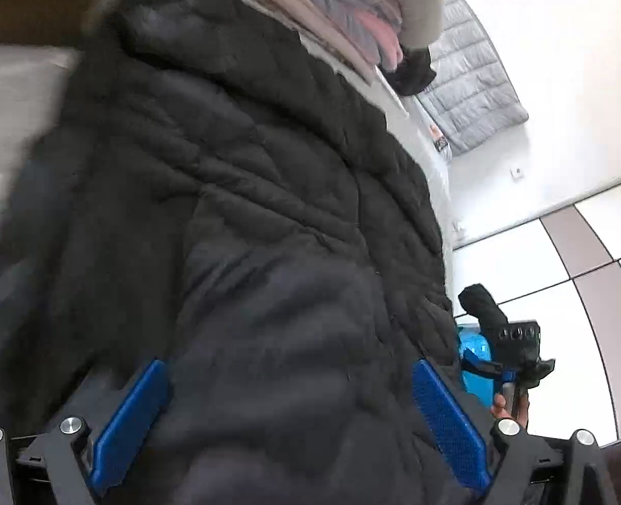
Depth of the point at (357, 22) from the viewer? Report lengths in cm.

roughly 62.8 centimetres

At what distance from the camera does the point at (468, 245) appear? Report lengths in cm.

roughly 224.1 centimetres

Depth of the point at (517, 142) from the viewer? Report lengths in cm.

roughly 172.1 centimetres

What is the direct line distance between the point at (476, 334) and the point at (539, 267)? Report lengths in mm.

roughly 1217 millimetres

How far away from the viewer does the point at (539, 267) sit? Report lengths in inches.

roughly 60.4 inches

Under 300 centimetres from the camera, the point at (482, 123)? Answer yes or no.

yes

